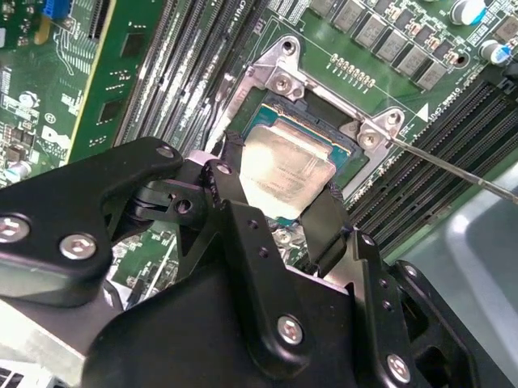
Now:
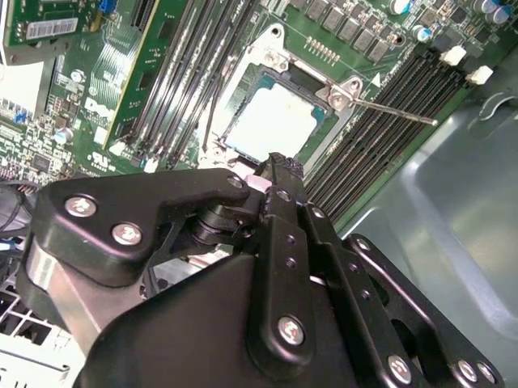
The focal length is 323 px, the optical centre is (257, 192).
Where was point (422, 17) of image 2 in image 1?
[499, 29]
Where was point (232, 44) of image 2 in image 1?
[229, 61]
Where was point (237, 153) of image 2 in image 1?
hidden
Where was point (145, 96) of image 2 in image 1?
[114, 128]
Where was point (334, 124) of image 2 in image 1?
[363, 167]
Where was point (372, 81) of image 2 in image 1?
[418, 113]
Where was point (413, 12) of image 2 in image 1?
[486, 22]
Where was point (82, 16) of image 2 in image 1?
[13, 25]
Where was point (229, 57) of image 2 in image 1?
[226, 77]
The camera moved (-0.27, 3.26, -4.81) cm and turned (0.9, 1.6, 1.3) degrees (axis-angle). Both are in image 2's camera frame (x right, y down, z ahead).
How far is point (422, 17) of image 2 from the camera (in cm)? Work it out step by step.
Match in image 1: (499, 29)
Lens distortion: small
With the camera's turn undone = (499, 29) rotated by (-0.9, -1.6, -1.3) degrees = (480, 33)
Disparity in x = 480 - 422 = 58 px
Pixels from centre = 480 - 257 = 223 px
Depth = (focal length * move right - pixels from centre * move ahead) / disparity = (323 * (-0.27) - 223 * (-4.81)) / 58 = (-87.21 - (-1072.63)) / 58 = 985.42 / 58 = 17.0 cm
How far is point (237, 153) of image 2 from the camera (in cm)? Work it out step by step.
Match in image 1: hidden, so can't triangulate
Depth: about 21.5 cm
